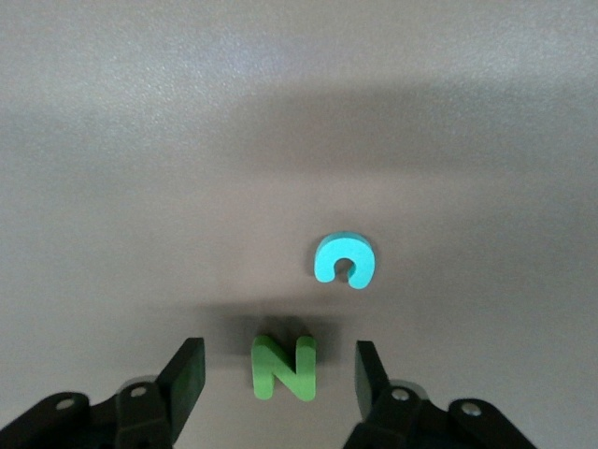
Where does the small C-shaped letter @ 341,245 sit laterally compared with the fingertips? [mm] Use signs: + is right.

26

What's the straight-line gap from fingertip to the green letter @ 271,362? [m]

0.004

